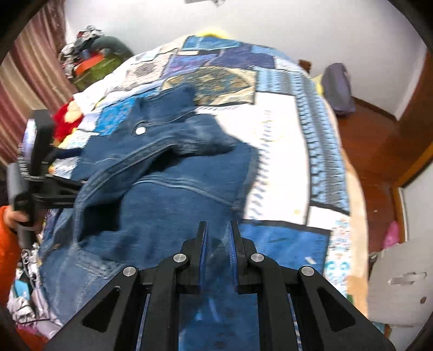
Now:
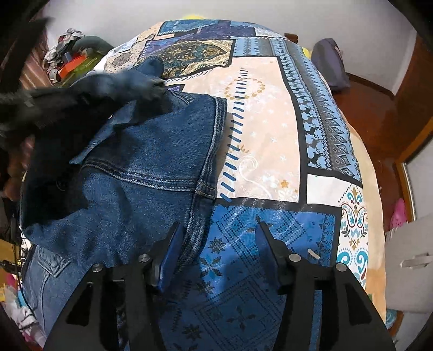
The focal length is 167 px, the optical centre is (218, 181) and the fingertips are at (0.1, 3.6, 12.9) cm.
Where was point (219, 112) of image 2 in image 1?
[253, 157]
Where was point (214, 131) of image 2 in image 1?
[248, 170]
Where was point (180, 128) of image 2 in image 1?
[224, 162]
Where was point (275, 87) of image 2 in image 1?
[293, 132]
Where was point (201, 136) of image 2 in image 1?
[239, 172]
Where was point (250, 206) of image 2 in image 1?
[270, 225]
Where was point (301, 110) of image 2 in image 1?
[311, 156]
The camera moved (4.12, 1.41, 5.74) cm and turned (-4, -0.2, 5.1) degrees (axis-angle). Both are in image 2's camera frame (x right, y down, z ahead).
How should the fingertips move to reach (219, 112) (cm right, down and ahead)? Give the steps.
In image 1: (253, 157)
Lens distortion: small
Corrected for the turn = (253, 157) rotated by (4, 0.2, -5.1) degrees = (251, 142)
Shift in x = 251 - 219 = 32 px
Pixels from centre = 251 - 218 = 33 px
Depth = (focal length * move right - pixels from centre * move ahead) / shift = (167 * 4.12 - 33 * 5.74) / 32 = (688.04 - 189.42) / 32 = 498.62 / 32 = 15.6 cm
Right of the camera: about 0.1 cm
Down from the camera: about -6.9 cm
Offset = (right, down, depth) - fingertips = (0.1, -6.9, 15.6) - (0.1, 3.6, 12.9) = (0.0, -10.5, 2.7) cm
Is that point where the fingertips would close? no
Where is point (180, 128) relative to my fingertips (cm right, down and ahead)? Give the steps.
In image 1: (224, 162)
Lens distortion: small
Corrected for the turn = (224, 162) rotated by (4, 0.2, -5.1) degrees = (222, 150)
Shift in x = 222 - 180 = 42 px
Pixels from centre = 222 - 218 = 4 px
Depth = (focal length * move right - pixels from centre * move ahead) / shift = (167 * 4.12 - 4 * 5.74) / 42 = (688.04 - 22.96) / 42 = 665.08 / 42 = 15.8 cm
Right of the camera: about -3.8 cm
Down from the camera: about -5.4 cm
Offset = (right, down, depth) - fingertips = (-3.8, -5.4, 15.8) - (0.1, 3.6, 12.9) = (-3.9, -9.0, 2.9) cm
Is that point where the fingertips would close? no
